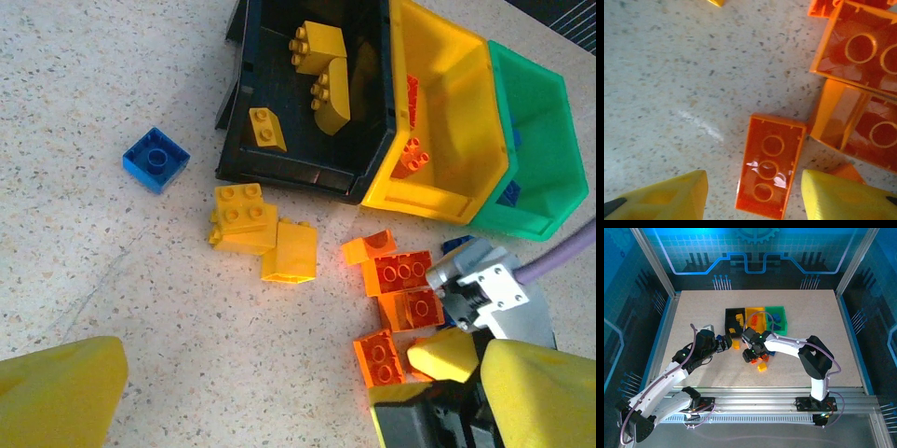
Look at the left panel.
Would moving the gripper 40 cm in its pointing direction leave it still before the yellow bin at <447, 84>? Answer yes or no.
no

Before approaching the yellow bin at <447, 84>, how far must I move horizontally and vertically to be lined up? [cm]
right: 15.0 cm, up: 3.1 cm

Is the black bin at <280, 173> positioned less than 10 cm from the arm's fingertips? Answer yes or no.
no

